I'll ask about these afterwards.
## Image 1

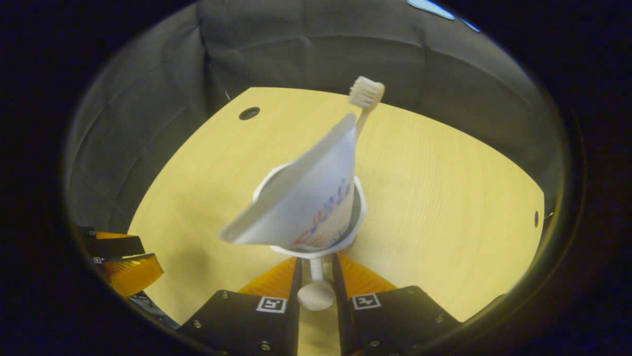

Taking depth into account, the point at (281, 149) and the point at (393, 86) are 320 millimeters apart.
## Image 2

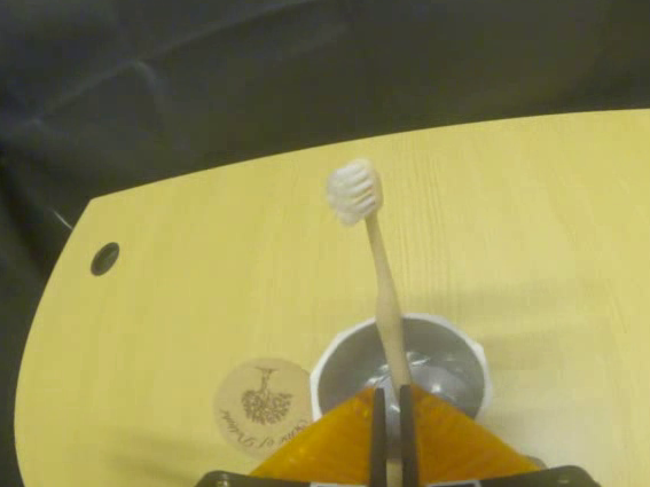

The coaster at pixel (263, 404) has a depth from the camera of 258 millimeters.
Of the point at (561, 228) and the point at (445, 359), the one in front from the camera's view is the point at (445, 359).
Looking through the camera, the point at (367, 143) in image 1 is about 271 millimeters away.
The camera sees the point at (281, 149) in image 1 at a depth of 282 millimeters.
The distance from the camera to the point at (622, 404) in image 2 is 165 millimeters.
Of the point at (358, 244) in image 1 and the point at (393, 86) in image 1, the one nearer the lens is the point at (358, 244) in image 1.
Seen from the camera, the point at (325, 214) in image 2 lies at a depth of 372 millimeters.
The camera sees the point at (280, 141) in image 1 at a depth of 294 millimeters.
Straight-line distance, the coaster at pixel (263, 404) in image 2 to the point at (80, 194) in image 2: 667 millimeters.
